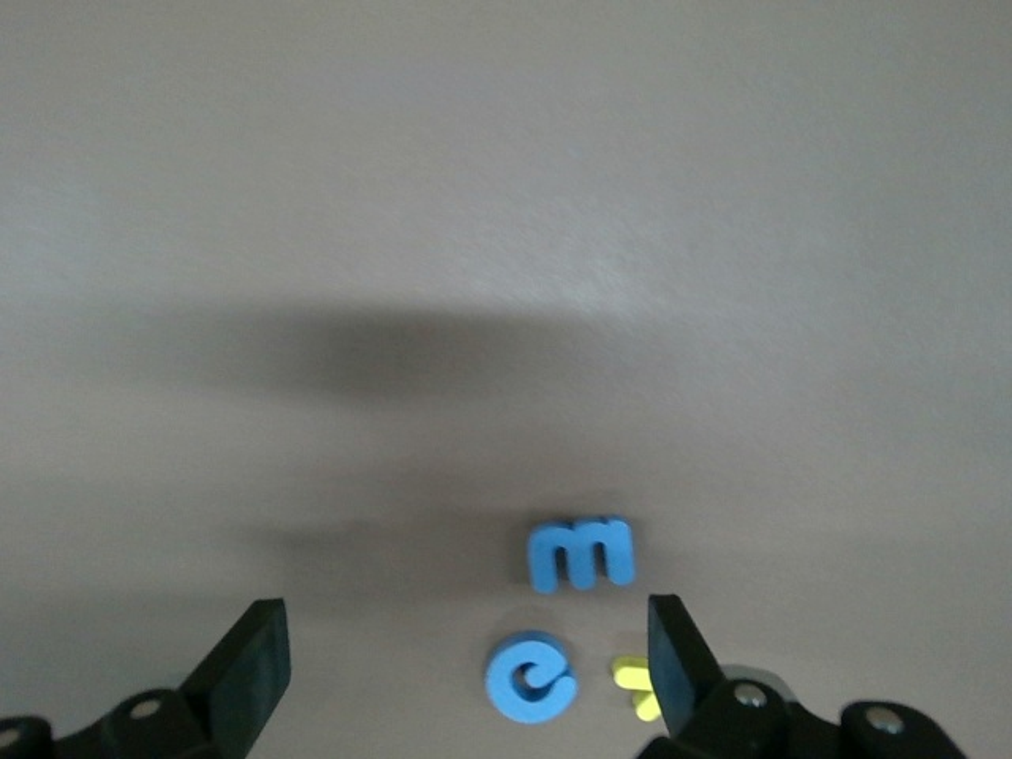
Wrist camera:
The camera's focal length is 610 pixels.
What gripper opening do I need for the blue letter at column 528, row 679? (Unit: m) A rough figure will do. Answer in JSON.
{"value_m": 0.03}
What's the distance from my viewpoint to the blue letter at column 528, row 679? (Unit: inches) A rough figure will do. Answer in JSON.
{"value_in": 9}
